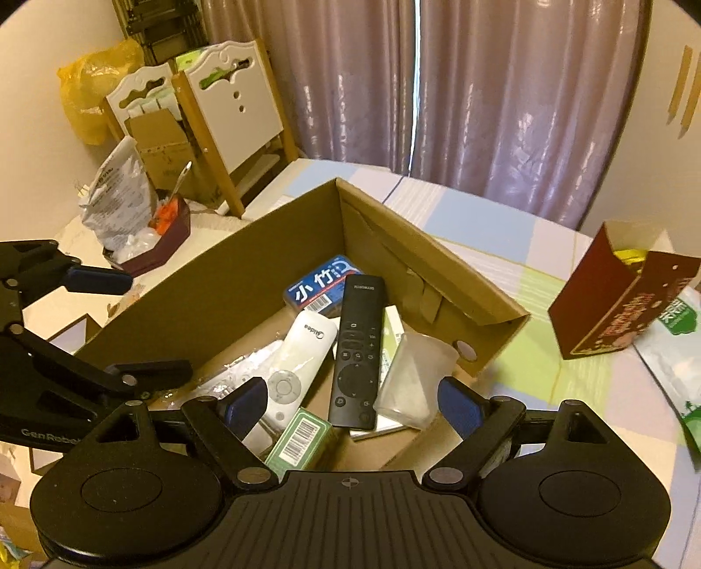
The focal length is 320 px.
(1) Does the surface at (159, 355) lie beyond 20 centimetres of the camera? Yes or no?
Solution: yes
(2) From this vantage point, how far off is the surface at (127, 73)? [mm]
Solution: ~769 millimetres
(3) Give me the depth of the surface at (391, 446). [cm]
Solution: ~27.1 centimetres
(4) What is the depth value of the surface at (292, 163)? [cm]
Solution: ~113.4 centimetres
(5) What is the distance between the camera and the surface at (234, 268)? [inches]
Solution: ~11.0 inches
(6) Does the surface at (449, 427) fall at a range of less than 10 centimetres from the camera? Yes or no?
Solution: no
